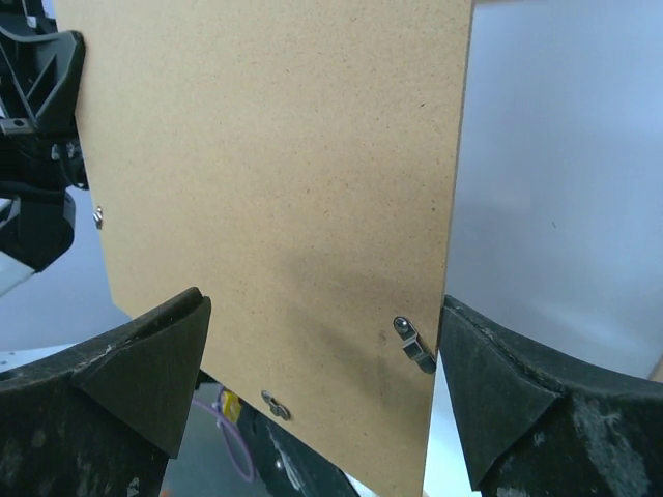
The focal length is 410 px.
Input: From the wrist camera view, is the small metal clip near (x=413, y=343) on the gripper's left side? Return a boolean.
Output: false
